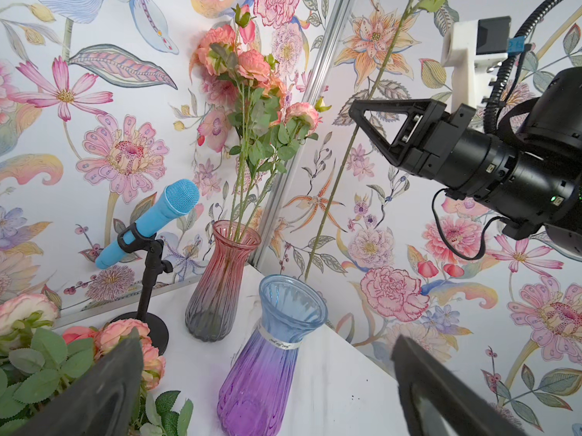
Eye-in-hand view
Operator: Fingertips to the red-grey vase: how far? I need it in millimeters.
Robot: 427 millimetres
